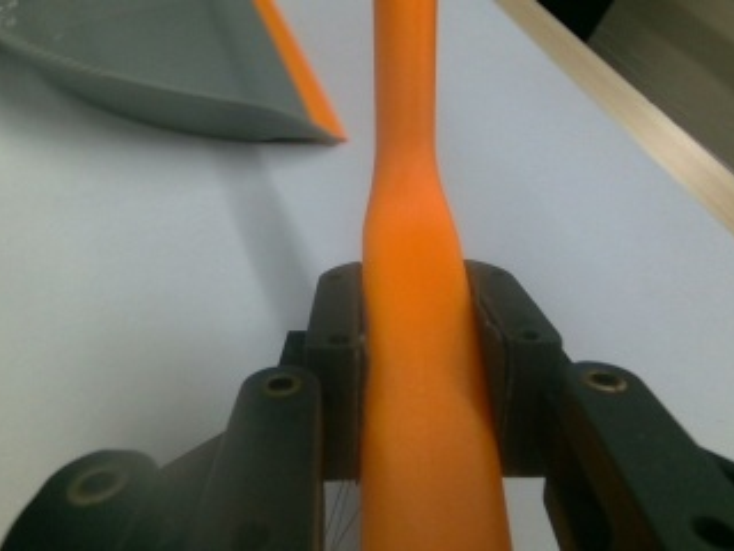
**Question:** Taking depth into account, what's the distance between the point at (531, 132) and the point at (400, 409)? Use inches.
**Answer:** 9.5

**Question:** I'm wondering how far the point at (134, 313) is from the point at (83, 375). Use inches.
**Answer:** 0.9

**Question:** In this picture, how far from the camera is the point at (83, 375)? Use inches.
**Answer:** 5.5

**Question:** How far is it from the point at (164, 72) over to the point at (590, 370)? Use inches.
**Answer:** 9.2

